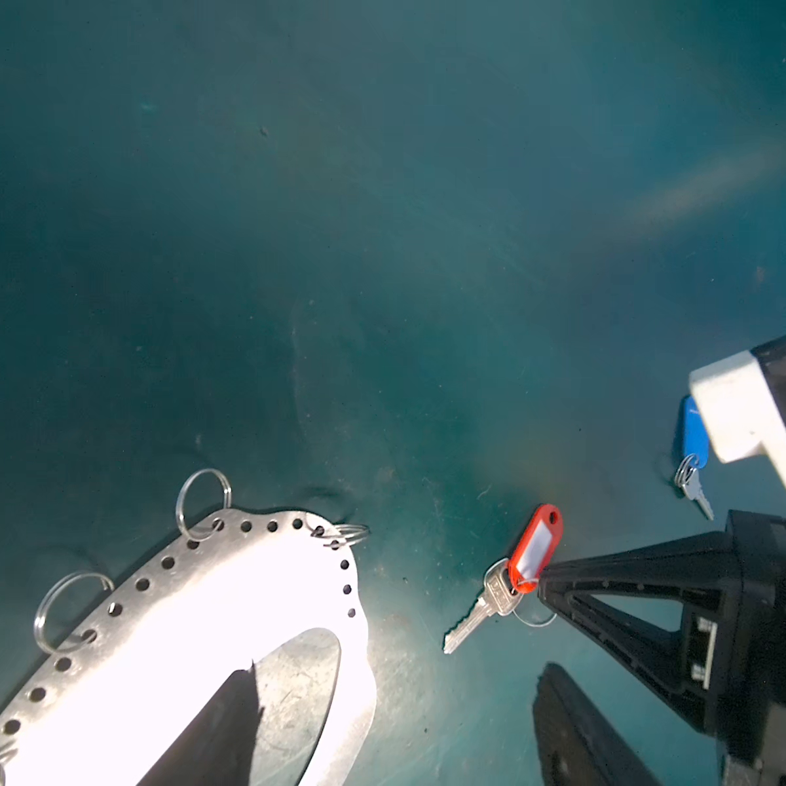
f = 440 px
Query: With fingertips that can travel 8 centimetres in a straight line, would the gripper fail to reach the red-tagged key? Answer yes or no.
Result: Yes
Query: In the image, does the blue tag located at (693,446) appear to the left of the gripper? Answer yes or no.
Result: No
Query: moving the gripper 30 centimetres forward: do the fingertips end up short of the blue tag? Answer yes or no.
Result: No
